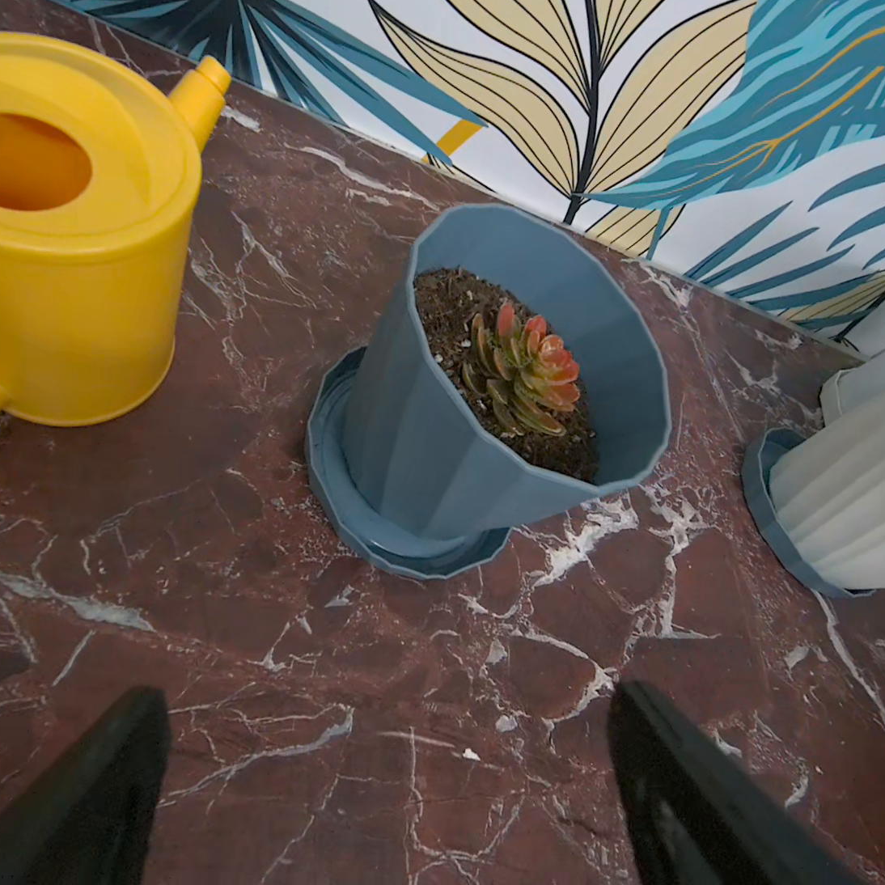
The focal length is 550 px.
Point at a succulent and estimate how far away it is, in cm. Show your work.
Position in the image: (521, 367)
Edges: (471, 317), (559, 412)
Apparent span = sqrt((559 - 471)^2 + (412 - 317)^2) = 129 px
True span: about 5.8 cm
Depth = focal length * true span / apparent span = 550 * 5.8 / 129 = 24.7 cm
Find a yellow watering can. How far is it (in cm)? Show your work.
Position in the image: (35, 151)
Edges: (5, 409), (57, 40)
Apparent span = sqrt((57 - 5)^2 + (409 - 40)^2) = 373 px
True span: about 13.9 cm
Depth = focal length * true span / apparent span = 550 * 13.9 / 373 = 20.5 cm
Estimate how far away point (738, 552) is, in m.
0.417
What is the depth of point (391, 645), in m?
0.275
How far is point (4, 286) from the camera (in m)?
0.177
